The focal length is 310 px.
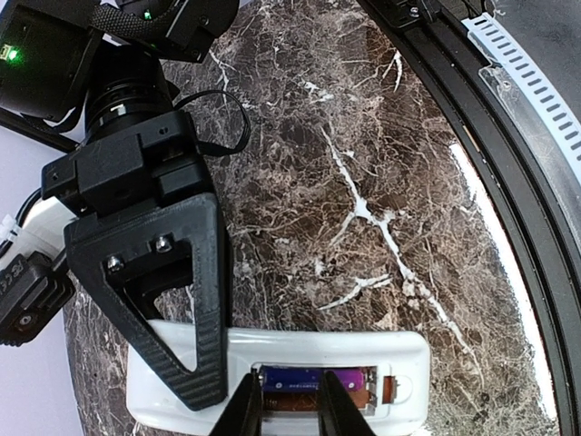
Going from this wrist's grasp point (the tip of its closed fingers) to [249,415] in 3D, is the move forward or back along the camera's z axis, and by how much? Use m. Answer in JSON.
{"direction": "back", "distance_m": 0.025}

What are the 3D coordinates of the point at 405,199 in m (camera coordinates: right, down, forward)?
(0.109, -0.018, 0.263)

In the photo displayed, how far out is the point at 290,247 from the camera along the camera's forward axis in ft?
1.00

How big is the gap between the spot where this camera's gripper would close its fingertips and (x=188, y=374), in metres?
0.04

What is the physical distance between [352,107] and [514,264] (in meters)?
0.22

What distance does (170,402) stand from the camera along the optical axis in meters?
0.10

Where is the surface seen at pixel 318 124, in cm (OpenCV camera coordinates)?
(3.8, -10.1, 32.3)

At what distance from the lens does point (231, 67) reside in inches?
16.25

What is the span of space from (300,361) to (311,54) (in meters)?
0.35

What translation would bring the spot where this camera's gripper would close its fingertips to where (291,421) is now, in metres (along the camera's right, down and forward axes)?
(0.001, 0.024, 0.010)

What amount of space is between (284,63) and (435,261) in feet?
0.97

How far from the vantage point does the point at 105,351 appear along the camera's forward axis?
0.41 meters

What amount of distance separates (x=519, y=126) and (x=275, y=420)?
0.974ft

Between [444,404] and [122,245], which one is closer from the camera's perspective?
[122,245]

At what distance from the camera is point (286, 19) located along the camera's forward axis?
0.39 m

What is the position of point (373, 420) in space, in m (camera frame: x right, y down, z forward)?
(0.037, 0.082, 0.105)

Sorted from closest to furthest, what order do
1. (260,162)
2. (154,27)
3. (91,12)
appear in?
(91,12), (154,27), (260,162)

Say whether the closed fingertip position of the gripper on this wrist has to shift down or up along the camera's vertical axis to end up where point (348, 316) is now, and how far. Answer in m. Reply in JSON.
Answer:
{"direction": "down", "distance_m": 0.032}

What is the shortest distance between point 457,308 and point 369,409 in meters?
0.16

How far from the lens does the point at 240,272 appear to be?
325 mm

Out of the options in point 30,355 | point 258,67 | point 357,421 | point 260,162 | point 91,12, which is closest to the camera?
point 357,421

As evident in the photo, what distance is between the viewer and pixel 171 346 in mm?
110

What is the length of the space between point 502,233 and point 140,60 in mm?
292

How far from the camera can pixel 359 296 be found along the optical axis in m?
0.26

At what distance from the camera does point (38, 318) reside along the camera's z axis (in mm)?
123

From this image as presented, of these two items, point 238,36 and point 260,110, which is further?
point 238,36

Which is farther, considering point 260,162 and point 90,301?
point 90,301
